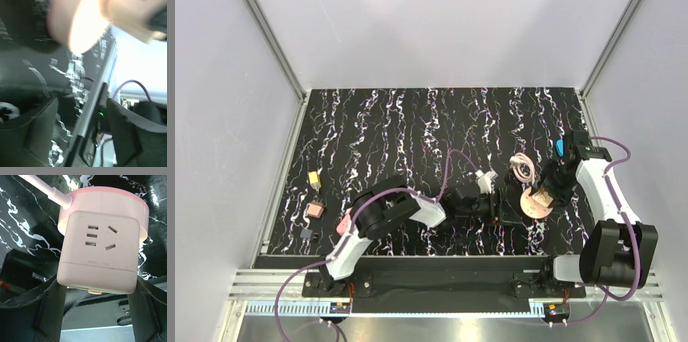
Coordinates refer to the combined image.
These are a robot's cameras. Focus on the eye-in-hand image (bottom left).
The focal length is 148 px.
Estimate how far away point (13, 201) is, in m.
0.222
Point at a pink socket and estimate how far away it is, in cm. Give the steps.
Position in the image: (101, 255)
Edges: (62, 248), (138, 258)
Size in the image = sqrt((138 - 62)**2 + (258 - 248)**2) = 77 px
Real size ~ 6.4 cm
Distance from the camera = focal length * real size / size in the image = 148 * 6.4 / 77 = 12.3 cm
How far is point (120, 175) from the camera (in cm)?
17.3
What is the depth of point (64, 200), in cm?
14.1
